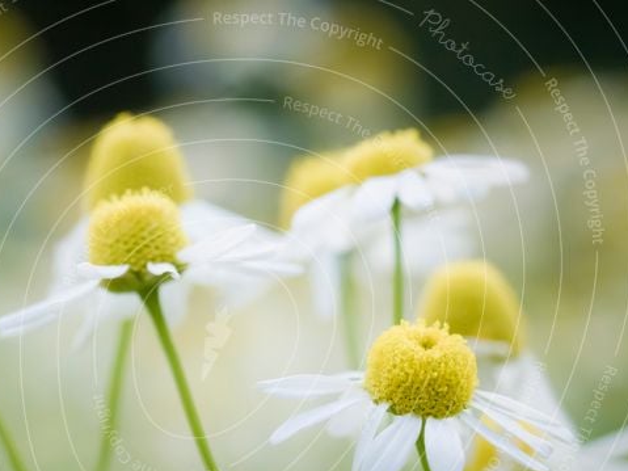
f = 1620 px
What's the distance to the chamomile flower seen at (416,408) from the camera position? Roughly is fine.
roughly 113 millimetres
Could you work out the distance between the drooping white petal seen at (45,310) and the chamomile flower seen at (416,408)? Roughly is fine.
roughly 30 millimetres
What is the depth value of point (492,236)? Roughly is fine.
roughly 140 millimetres
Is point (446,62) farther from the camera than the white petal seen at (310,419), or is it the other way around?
point (446,62)
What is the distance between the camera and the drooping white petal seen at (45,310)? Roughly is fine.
roughly 124 millimetres
